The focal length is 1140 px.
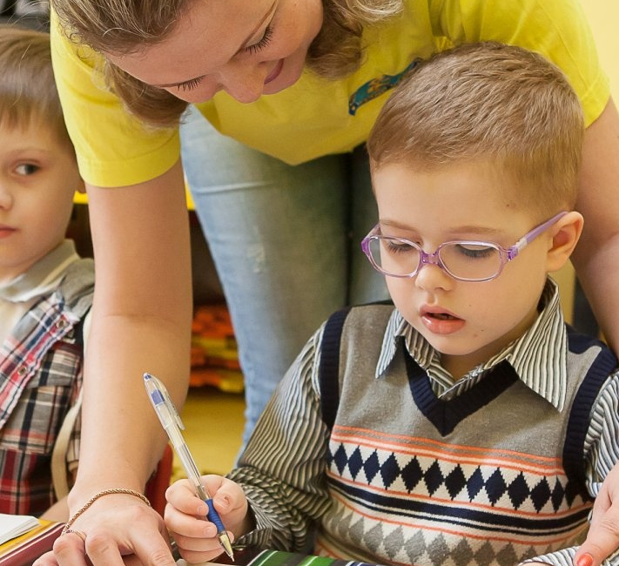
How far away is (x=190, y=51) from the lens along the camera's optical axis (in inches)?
33.6

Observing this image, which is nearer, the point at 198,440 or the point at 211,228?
the point at 211,228

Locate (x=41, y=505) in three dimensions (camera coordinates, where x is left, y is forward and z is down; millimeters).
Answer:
(304, 1302, 252)

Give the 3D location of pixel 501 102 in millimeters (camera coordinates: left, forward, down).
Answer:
(-159, 939, -150)

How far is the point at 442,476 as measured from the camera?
0.98m

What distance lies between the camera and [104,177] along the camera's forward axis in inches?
42.5

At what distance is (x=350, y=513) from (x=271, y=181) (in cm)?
45

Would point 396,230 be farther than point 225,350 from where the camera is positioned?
No

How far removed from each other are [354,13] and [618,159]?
28cm

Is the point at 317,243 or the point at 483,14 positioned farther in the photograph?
the point at 317,243

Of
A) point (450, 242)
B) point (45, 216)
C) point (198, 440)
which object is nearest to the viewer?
point (450, 242)

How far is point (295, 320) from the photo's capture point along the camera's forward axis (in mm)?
1392

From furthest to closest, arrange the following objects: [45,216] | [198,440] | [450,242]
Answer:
[198,440] > [45,216] > [450,242]

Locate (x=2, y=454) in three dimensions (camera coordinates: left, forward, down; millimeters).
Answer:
(345, 1288, 192)

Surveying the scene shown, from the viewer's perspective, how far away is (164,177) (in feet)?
3.62

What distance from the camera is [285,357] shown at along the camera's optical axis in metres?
1.41

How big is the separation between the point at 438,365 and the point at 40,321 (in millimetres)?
521

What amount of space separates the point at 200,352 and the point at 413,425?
4.11 ft

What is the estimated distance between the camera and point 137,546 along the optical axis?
0.82m

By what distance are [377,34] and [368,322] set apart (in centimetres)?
27

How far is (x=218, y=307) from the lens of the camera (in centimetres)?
224

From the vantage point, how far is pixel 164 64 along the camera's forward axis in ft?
2.84

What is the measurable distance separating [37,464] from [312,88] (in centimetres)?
53
